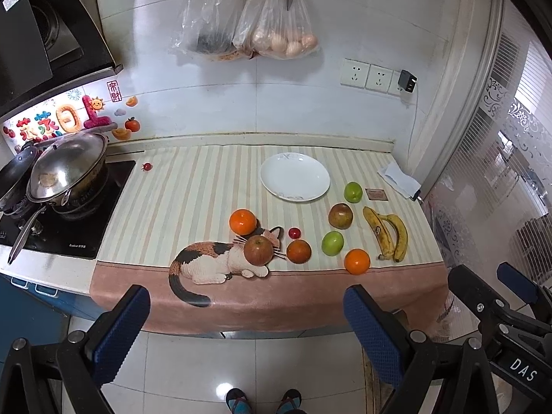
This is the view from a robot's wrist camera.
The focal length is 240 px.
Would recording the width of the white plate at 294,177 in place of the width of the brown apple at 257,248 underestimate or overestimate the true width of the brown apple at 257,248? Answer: overestimate
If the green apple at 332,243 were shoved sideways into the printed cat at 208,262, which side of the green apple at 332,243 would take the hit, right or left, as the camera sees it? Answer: left
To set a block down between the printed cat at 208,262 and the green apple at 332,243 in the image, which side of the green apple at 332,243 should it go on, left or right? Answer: left
